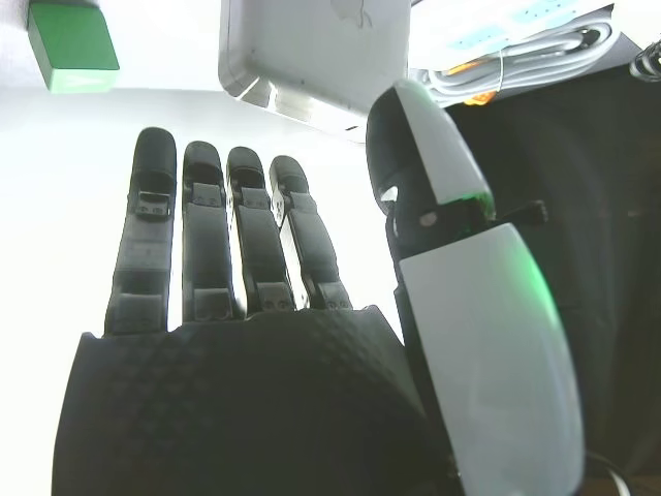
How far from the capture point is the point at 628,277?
69.3 cm

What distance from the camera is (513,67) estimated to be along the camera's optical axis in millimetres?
314

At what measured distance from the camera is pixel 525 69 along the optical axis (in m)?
0.313

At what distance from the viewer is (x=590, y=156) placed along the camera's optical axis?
67.7 cm

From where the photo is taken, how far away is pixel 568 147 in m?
0.694

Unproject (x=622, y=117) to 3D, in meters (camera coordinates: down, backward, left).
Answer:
(-0.281, -0.627, -0.580)

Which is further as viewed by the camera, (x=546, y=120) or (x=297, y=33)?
(x=546, y=120)

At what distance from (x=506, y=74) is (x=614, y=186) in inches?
21.62

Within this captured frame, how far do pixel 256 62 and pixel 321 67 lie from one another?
0.078ft

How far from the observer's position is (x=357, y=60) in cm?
11.9

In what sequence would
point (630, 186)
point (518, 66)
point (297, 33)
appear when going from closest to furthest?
point (297, 33) → point (518, 66) → point (630, 186)

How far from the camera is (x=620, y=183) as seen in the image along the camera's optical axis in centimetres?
66.0

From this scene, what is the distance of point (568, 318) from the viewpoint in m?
0.788

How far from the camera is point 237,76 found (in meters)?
0.102

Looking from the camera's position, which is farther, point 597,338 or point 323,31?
point 597,338

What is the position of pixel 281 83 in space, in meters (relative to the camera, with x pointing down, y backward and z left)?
(-0.056, -0.104, 0.017)

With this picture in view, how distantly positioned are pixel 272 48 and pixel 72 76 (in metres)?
0.123

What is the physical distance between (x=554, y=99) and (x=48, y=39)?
0.848 m

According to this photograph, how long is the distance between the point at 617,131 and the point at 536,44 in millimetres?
537

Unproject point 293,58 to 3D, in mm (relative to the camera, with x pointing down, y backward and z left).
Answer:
(-65, -105, 13)

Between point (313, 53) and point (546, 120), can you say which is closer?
point (313, 53)

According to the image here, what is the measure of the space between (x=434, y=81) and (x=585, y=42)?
145 millimetres

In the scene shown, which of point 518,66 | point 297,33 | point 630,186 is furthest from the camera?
point 630,186
